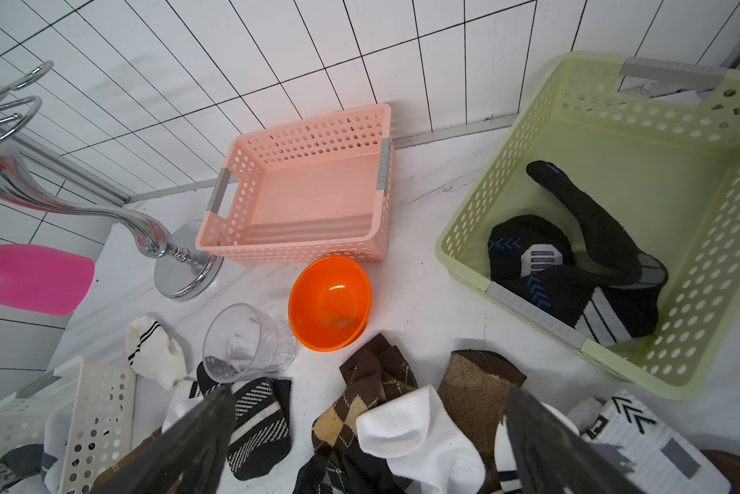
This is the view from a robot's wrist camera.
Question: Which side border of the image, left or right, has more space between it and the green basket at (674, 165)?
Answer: Left.

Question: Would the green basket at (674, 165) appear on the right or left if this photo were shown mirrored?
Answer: Left.

